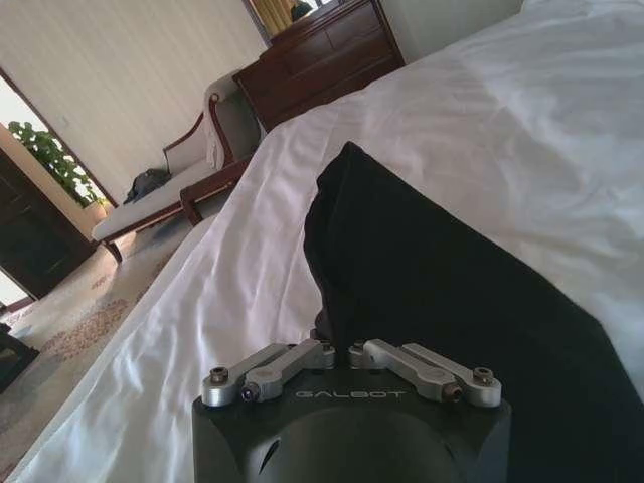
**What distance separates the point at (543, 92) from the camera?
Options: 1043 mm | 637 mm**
637 mm

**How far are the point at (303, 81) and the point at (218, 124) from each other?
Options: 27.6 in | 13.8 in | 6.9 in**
27.6 in

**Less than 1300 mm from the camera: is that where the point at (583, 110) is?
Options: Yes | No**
Yes

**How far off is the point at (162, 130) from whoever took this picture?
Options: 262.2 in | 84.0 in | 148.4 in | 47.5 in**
148.4 in

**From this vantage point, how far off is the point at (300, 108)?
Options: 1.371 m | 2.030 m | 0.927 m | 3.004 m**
3.004 m

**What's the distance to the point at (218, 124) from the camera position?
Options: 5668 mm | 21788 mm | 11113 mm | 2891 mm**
2891 mm

